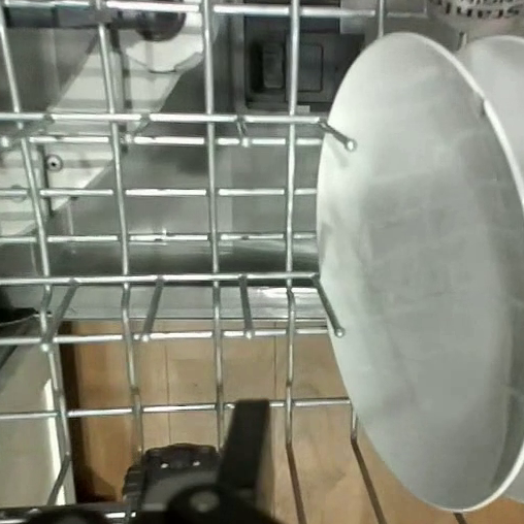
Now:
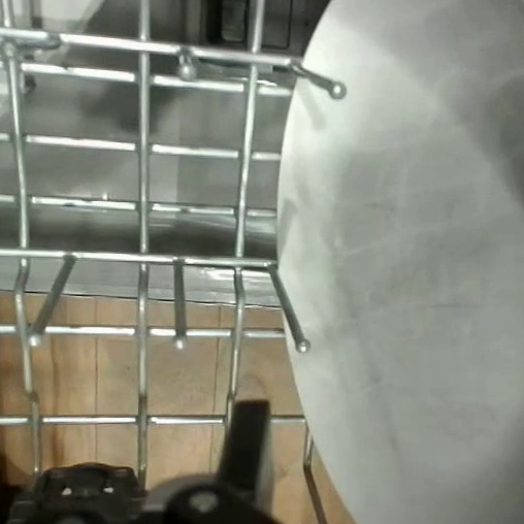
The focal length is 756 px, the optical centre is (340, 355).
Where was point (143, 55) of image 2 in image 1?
[210, 124]
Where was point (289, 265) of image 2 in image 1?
[328, 274]
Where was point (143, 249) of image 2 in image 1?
[215, 270]
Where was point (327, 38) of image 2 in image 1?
[344, 104]
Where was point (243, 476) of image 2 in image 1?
on the gripper
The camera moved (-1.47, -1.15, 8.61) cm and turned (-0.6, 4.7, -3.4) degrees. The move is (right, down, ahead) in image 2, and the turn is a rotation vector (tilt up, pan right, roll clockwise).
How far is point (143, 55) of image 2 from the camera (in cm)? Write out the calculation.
In image 1: (210, 124)
Lens distortion: small
Without the rotation = (210, 124) rotated by (0.6, -4.7, 3.4) degrees = (159, 102)
Shift in y = 102 - 55 = 47 px
Pixels from centre = 102 - 355 = -253 px
Depth = (focal length * move down - pixels from centre * move ahead) / shift = (756 * (-1.15) - (-253) * 8.61) / 47 = (-869.4 - (-2178.33)) / 47 = 1308.93 / 47 = 27.8 cm
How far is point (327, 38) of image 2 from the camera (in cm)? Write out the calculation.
In image 1: (344, 104)
Lens distortion: small
Without the rotation = (344, 104) rotated by (0.6, -4.7, 3.4) degrees = (297, 93)
Shift in y = 93 - 38 = 55 px
Pixels from centre = 93 - 355 = -262 px
Depth = (focal length * move down - pixels from centre * move ahead) / shift = (756 * (-1.15) - (-262) * 8.61) / 55 = (-869.4 - (-2255.82)) / 55 = 1386.42 / 55 = 25.2 cm
